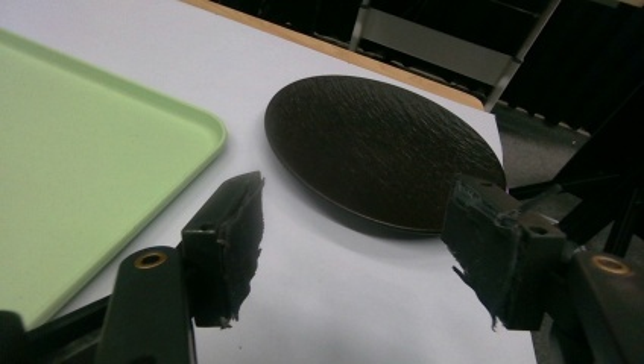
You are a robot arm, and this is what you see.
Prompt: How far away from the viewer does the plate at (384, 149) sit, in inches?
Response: 11.4 in.

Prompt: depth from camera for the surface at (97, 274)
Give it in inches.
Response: 6.6 in.

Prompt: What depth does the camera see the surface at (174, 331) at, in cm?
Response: 5.0 cm.

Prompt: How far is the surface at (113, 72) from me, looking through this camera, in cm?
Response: 30.4 cm.

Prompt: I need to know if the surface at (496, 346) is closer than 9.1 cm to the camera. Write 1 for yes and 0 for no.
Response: 0

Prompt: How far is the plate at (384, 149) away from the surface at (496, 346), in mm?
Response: 166 mm.

